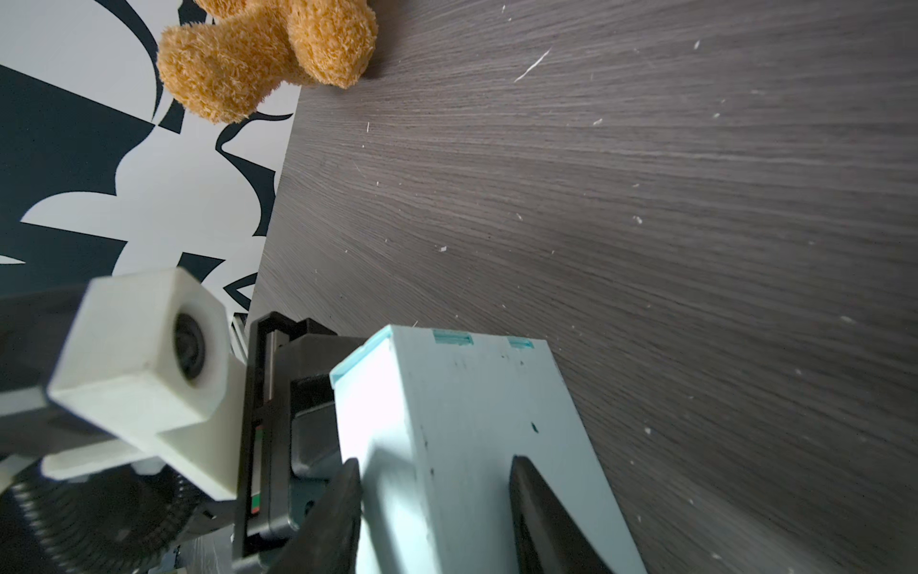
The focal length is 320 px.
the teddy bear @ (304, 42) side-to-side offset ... left 10.9 cm
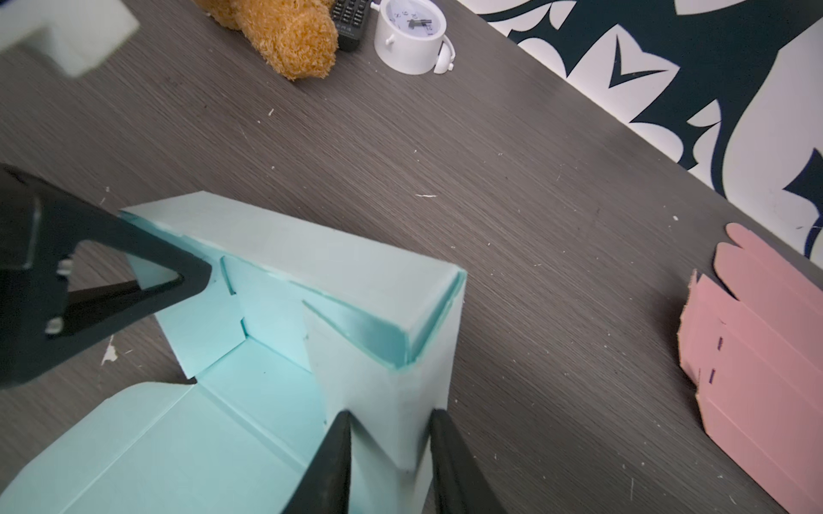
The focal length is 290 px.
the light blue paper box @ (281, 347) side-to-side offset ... left 7.2 cm
